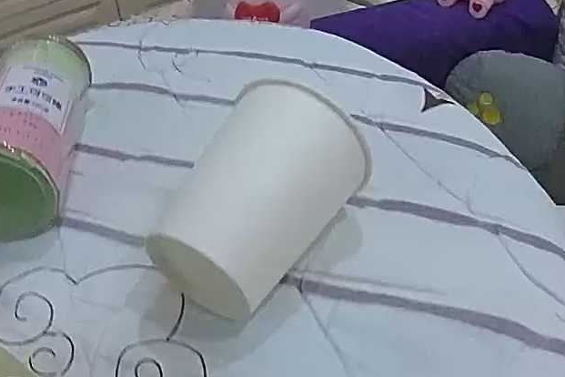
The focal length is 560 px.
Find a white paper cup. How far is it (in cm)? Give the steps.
Position in the image: (286, 160)
Opposite edges: (204, 151), (311, 243)
Span in the image = sqrt((311 - 204)^2 + (243 - 151)^2) = 141 px
True span ≈ 5.8 cm
Depth = focal length * true span / span in the image = 560 * 5.8 / 141 = 23.0 cm
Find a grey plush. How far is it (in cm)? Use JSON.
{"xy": [513, 95], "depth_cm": 65.3}
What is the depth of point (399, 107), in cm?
32.9
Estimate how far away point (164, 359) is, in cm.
22.8
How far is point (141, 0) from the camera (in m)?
1.92
